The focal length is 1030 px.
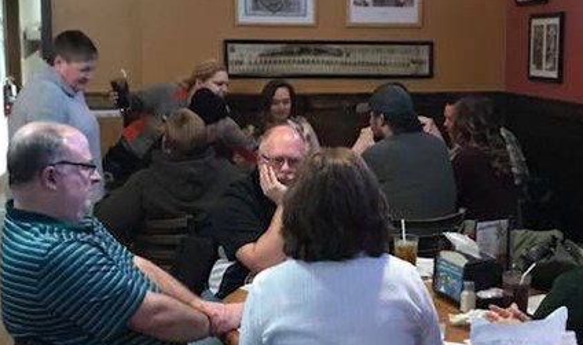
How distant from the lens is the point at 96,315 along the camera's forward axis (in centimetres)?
242

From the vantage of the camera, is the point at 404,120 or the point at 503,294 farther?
the point at 404,120

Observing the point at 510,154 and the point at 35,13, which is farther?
the point at 35,13

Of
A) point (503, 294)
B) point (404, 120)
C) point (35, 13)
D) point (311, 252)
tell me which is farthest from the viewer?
point (35, 13)

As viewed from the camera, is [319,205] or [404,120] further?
[404,120]

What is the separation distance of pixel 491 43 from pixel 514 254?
351 centimetres

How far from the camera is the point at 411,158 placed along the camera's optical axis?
4198mm

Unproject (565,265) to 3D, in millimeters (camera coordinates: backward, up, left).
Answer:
(-3141, -292, -853)

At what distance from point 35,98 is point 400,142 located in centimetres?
168

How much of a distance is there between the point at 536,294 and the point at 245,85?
147 inches

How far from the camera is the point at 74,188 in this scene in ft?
8.27

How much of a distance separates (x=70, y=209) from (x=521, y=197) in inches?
127

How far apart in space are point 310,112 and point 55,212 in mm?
4100

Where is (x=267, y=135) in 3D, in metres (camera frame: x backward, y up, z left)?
(-3.29, 0.12, 0.07)

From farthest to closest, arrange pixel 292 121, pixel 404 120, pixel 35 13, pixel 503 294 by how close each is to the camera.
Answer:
pixel 35 13 → pixel 292 121 → pixel 404 120 → pixel 503 294

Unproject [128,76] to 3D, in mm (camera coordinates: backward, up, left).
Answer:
(-6530, 597, 1003)

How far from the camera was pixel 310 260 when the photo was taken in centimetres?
212

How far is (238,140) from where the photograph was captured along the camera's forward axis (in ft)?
17.2

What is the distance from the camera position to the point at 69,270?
2381 millimetres

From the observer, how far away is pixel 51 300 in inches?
94.7

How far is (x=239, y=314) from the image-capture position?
2732 millimetres

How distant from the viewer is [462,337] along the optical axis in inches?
103

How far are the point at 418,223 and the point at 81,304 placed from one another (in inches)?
59.2
